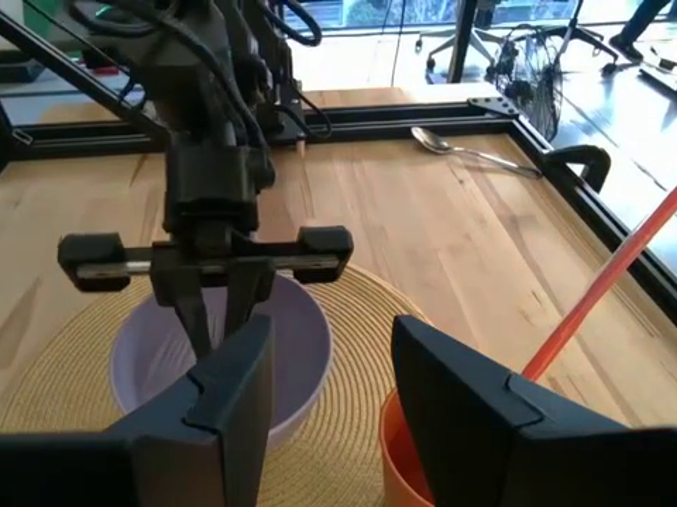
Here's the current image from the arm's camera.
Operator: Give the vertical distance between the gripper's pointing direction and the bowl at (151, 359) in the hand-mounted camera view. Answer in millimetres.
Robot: 131 down
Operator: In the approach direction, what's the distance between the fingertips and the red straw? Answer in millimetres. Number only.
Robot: 95
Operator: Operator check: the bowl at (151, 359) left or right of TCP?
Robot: left
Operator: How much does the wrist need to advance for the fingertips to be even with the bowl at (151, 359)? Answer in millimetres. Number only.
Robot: 185
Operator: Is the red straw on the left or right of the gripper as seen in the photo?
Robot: right
